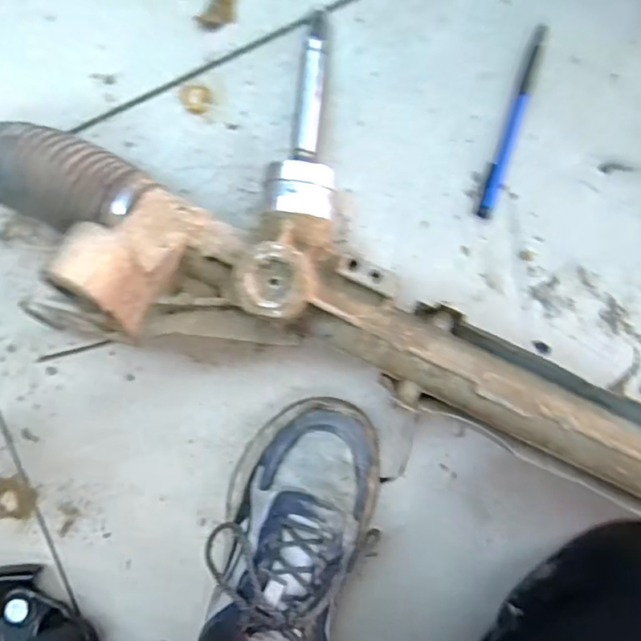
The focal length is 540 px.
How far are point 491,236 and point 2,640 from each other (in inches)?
20.83

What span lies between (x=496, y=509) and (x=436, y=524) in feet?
0.158

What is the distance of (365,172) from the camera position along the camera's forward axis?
41.7 cm

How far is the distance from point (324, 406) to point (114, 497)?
0.217 m

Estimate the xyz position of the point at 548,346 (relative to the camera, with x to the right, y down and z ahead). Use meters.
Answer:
(0.171, 0.020, 0.405)

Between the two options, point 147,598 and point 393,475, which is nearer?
point 393,475

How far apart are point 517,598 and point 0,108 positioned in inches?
21.76

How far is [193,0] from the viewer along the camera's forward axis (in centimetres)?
42.2

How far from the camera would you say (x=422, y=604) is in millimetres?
440

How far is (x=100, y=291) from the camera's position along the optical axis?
29.1 cm

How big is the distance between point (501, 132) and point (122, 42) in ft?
1.002

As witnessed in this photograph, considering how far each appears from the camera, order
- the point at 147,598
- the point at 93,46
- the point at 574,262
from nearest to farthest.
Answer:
the point at 574,262, the point at 93,46, the point at 147,598

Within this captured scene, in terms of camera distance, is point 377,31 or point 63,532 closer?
point 377,31

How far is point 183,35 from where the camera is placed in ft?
1.391

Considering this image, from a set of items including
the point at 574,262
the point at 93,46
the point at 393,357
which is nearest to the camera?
the point at 393,357

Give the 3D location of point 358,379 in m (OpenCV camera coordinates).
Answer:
(0.031, 0.048, 0.442)

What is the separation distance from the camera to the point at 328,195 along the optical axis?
38.6 centimetres

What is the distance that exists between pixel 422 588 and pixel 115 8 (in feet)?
1.733

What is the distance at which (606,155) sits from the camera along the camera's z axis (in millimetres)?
382

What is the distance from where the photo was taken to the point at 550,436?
34.3cm

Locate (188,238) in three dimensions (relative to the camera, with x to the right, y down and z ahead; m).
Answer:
(-0.087, -0.054, 0.358)

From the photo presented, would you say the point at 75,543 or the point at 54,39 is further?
the point at 75,543

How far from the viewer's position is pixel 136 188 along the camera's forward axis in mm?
369
